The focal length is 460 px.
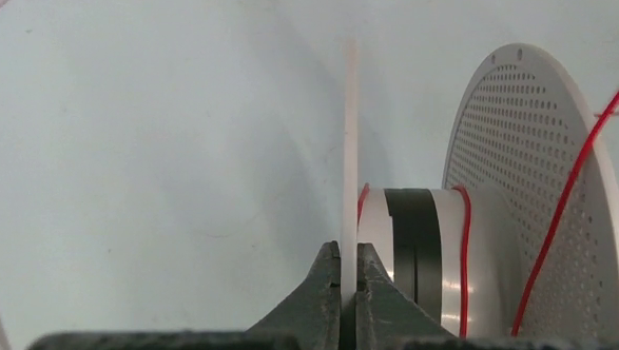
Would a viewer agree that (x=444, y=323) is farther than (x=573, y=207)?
Yes

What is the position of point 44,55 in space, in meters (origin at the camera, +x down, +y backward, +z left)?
(-0.131, -0.536, 0.290)

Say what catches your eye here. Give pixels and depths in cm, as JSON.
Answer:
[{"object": "white spool", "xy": [539, 205], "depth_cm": 13.9}]

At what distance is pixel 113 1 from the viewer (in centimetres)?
51.7

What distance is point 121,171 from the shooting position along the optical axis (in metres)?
0.466

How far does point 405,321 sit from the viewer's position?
8.0 centimetres

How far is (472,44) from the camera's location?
36.9cm

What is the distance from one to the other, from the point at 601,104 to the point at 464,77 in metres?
0.106

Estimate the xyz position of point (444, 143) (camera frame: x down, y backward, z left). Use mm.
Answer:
(-25, -361, -110)

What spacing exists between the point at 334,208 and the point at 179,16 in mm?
262

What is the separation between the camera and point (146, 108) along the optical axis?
1.548 ft

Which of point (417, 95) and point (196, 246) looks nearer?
point (417, 95)

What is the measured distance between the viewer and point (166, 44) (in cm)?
48.0

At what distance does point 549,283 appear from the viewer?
12.9 centimetres

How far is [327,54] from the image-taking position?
0.414 metres

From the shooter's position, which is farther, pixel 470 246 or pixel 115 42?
pixel 115 42

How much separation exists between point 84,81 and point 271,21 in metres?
0.216

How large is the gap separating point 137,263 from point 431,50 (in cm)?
32.9
